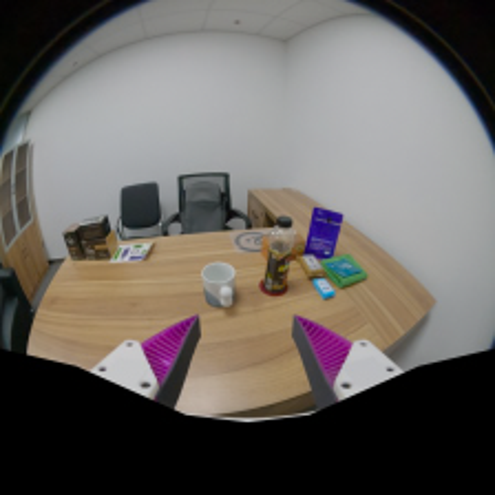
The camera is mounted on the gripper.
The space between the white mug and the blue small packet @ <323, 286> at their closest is 25.2 cm.
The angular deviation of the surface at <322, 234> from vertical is 10°.
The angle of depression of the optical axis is 31°.
